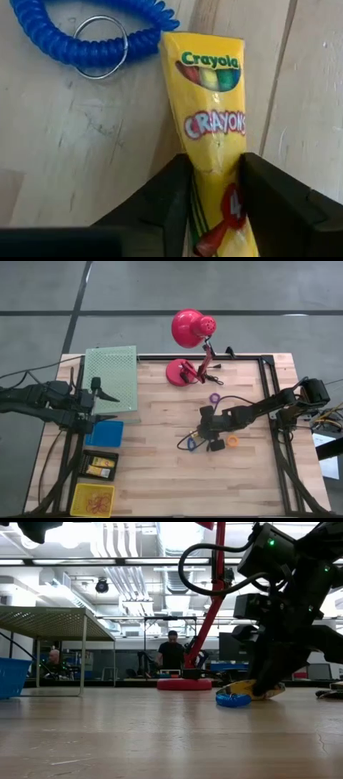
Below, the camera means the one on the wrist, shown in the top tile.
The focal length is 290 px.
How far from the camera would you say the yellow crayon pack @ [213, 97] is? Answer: approx. 0.096 m
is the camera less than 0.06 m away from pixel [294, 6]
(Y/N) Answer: N
